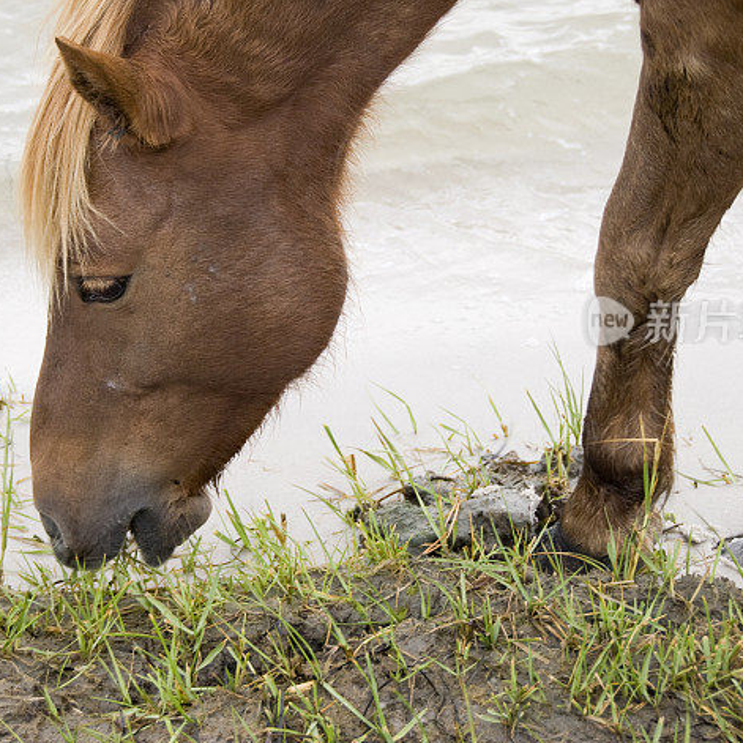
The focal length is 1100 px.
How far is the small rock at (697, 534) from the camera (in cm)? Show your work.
Opposite edges: (672, 526), (716, 544)
Physical size ~ 11.9 cm
Size in pixels = sqrt((716 - 672)**2 + (544 - 526)**2) = 48 px
Distance = focal length * physical size / size in pixels = 1100 * 11.9 / 48 = 272.7 cm
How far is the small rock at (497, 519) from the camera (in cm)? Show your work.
Opposite edges: (455, 518), (538, 517)
Physical size ~ 20.0 cm
Size in pixels = sqrt((538 - 455)**2 + (518 - 517)**2) = 83 px
Distance = focal length * physical size / size in pixels = 1100 * 20.0 / 83 = 265.1 cm
